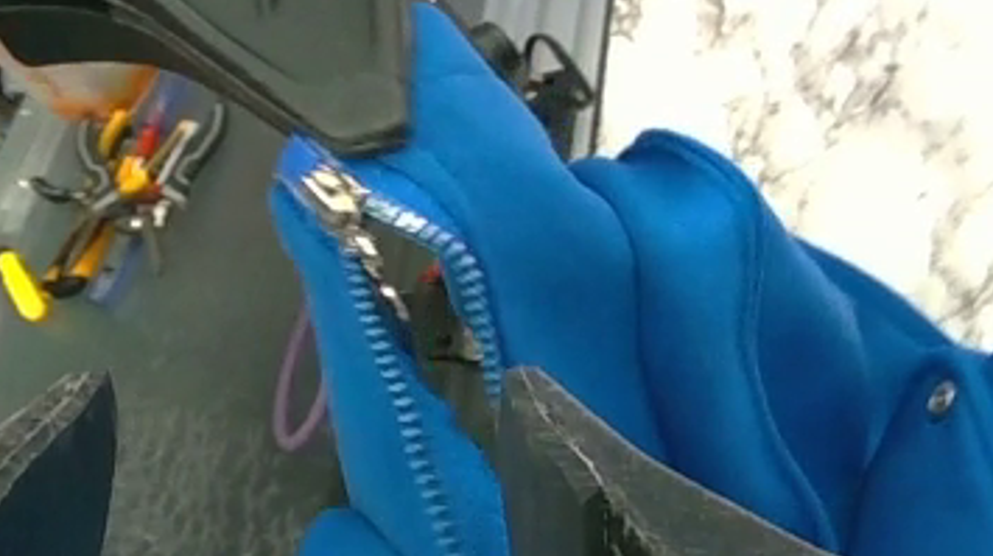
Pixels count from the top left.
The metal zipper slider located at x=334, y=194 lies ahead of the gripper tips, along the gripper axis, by 37 mm.
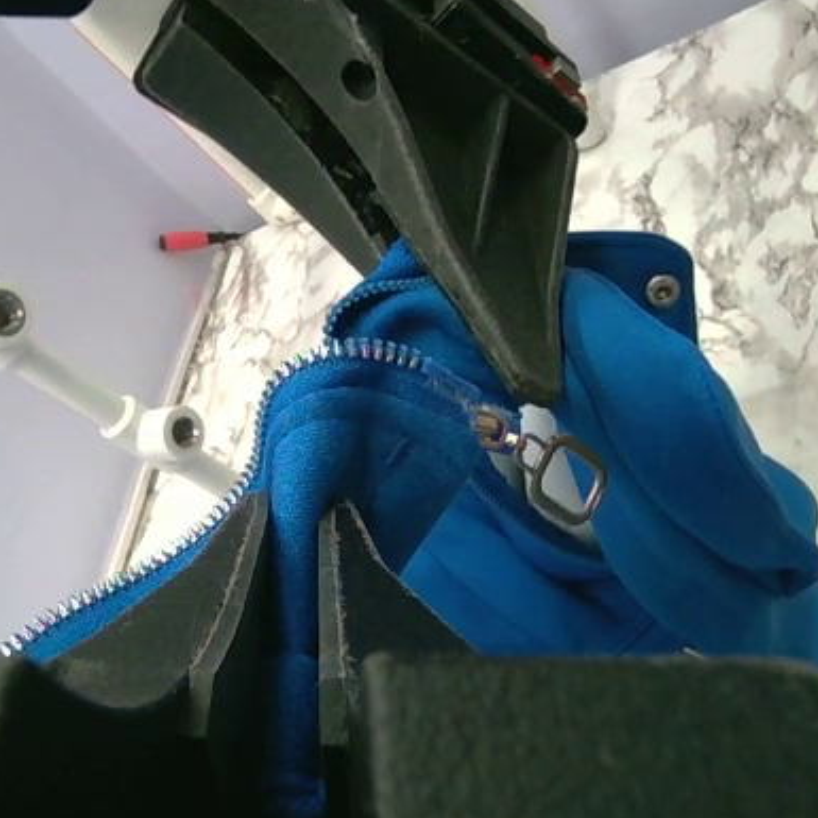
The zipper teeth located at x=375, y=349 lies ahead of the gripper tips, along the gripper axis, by 28 mm.
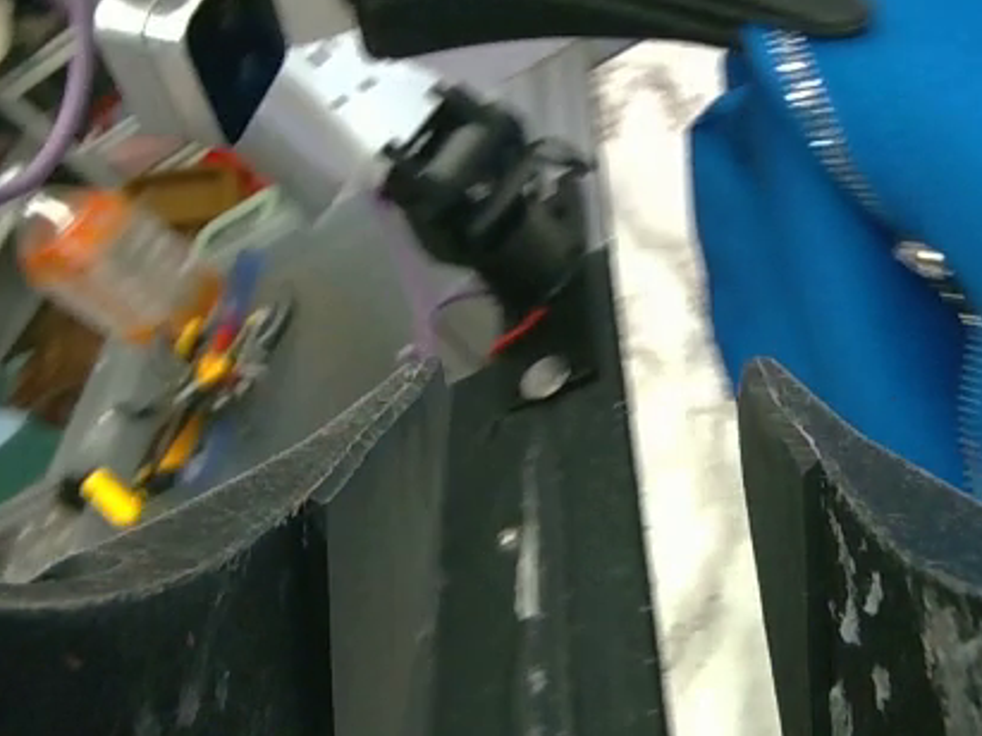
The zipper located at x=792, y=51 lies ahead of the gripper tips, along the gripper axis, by 94 mm.
